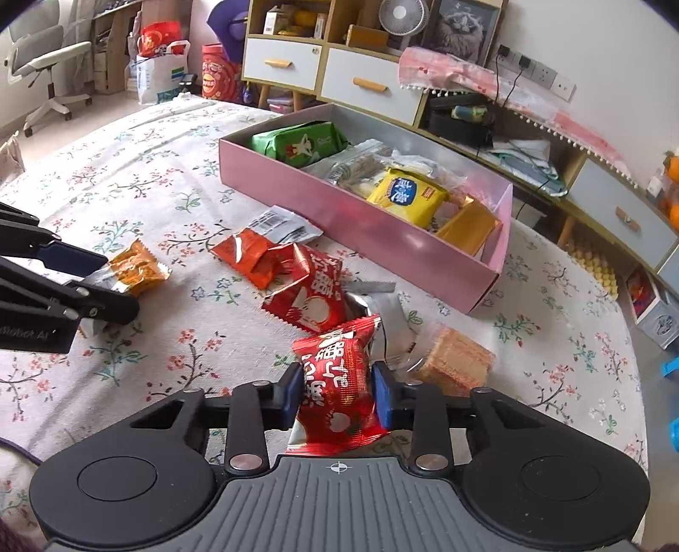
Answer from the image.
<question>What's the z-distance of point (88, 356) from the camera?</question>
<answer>13.9 cm.</answer>
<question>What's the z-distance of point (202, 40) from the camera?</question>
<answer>121.5 cm.</answer>
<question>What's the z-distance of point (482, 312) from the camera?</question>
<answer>22.8 cm.</answer>
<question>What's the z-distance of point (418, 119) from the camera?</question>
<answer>90.0 cm.</answer>
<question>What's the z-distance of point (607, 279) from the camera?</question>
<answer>88.7 cm.</answer>
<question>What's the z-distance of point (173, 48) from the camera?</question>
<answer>111.4 cm.</answer>
